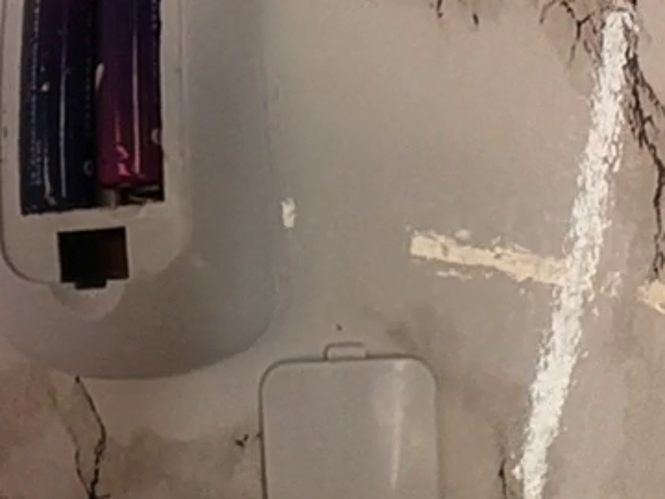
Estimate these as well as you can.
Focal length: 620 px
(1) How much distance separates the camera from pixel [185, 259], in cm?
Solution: Depth: 7.7 cm.
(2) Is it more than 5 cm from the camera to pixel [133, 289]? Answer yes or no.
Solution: yes
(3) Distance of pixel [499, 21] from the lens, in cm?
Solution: About 9.6 cm.
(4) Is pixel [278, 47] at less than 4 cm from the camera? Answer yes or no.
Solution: no
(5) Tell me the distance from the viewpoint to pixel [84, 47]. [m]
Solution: Around 0.079 m.
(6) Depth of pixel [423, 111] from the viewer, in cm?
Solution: It's roughly 9.6 cm from the lens.
